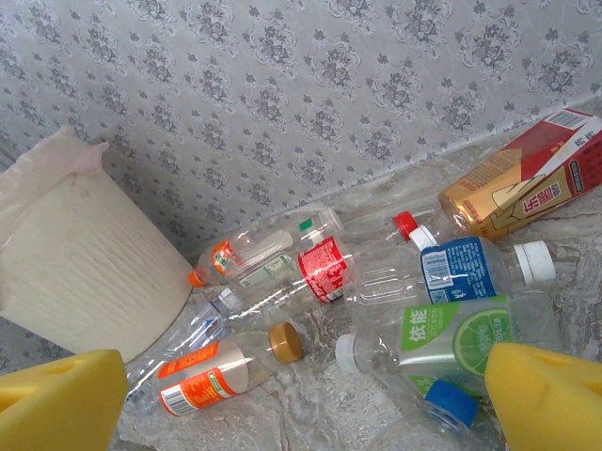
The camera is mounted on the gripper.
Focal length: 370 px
**Question:** gripper has to go right for the red-label bottle @ (320, 268)? Answer yes or no.
**Answer:** Yes

**Question:** the move, not forward, that aims the claw at the orange-label bottle @ (202, 376)? I need it in millimeters. No need to be exact.
**Answer:** Left by 99 millimeters; down by 217 millimeters

**Question:** Sideways distance, fingertips to the blue-label bottle @ (466, 268)? I need it in millimeters. No need to be exact.
**Answer:** Right by 122 millimeters

**Question:** sideways move needed to align with the green-label bottle @ (451, 343)? I need it in millimeters. No need to be exact.
**Answer:** Right by 99 millimeters

